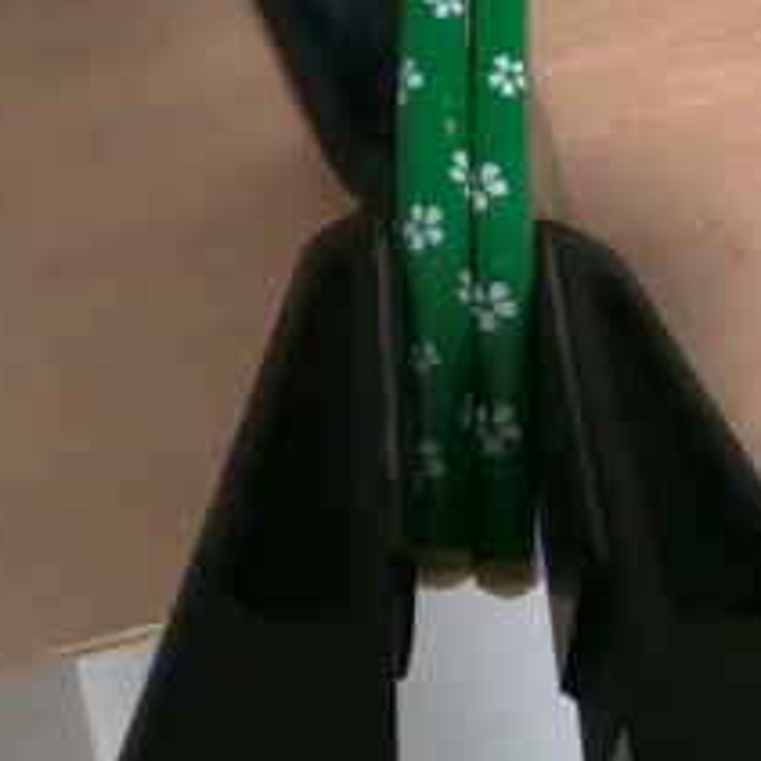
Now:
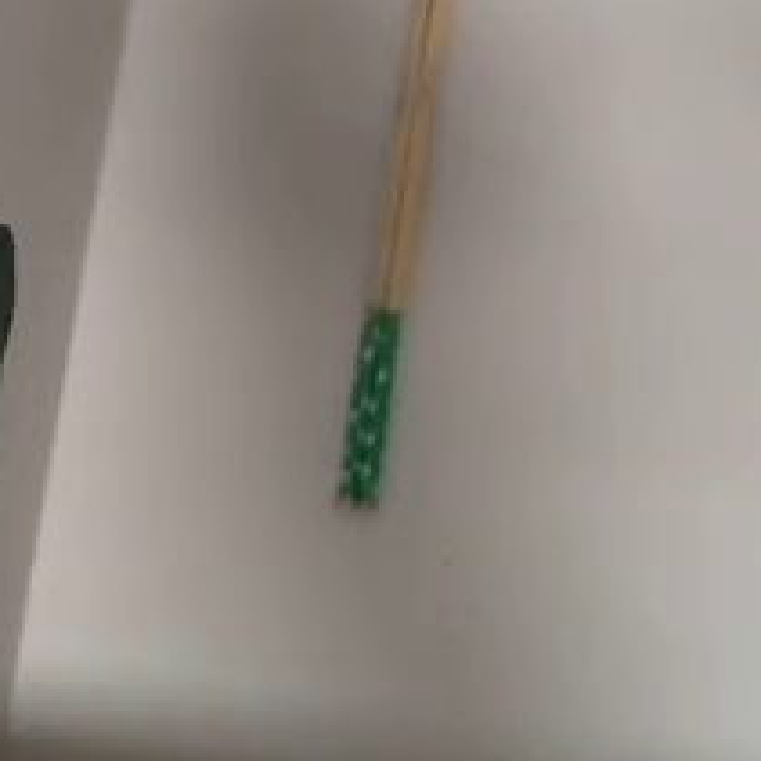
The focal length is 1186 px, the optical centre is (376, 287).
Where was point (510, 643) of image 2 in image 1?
out of view
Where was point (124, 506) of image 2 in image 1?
out of view
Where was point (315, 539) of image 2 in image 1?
out of view
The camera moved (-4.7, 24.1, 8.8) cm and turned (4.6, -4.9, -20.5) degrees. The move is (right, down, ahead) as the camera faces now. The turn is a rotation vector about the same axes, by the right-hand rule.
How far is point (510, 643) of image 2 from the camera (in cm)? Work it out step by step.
Match in image 1: out of view, so can't triangulate
Depth ≈ 41.0 cm
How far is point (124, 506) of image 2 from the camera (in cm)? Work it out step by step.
Match in image 1: out of view, so can't triangulate
Depth ≈ 42.3 cm
